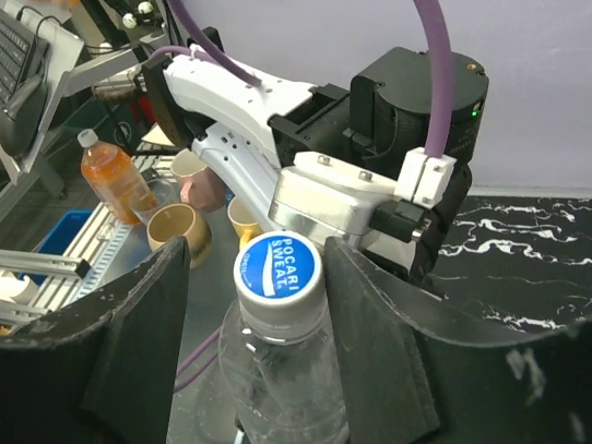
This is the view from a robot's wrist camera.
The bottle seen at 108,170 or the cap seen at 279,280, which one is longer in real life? the bottle
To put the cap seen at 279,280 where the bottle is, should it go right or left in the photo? left
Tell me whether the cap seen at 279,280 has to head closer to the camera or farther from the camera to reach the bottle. farther
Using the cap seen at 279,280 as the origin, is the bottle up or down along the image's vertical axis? up
